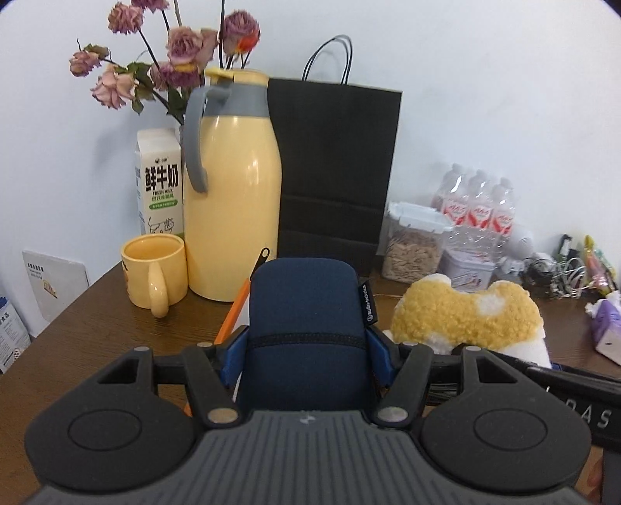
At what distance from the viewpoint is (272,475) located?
0.135ft

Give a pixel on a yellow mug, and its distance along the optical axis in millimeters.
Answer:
(152, 272), 315 millimeters

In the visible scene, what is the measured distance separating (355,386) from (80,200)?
863 millimetres

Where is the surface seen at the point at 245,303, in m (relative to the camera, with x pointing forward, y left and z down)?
(0.290, 0.065, 0.045)

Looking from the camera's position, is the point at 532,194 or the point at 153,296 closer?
the point at 153,296

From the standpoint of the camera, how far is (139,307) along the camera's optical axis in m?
0.353

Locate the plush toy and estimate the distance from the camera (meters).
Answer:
(465, 310), 0.141 meters

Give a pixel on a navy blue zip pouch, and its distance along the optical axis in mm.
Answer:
(306,306), 136 mm

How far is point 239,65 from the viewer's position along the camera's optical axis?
0.357 m

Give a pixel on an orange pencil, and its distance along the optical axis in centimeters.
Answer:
(234, 310), 26.6 centimeters

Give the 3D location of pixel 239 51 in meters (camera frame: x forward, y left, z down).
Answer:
(0.282, 0.085, -0.257)

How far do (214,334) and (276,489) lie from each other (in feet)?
1.045

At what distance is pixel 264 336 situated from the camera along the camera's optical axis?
126 mm

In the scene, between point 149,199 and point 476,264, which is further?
point 476,264

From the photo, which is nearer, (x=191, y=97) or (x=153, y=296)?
(x=191, y=97)

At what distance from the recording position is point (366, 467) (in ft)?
0.141

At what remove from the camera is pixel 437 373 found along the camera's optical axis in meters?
0.090

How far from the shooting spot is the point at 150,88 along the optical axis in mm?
371

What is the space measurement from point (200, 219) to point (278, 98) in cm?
24.4

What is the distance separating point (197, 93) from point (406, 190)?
446 mm

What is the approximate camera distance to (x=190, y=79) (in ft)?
1.096

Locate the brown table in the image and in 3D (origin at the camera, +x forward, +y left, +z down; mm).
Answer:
(97,310), at (327, 299, 72)
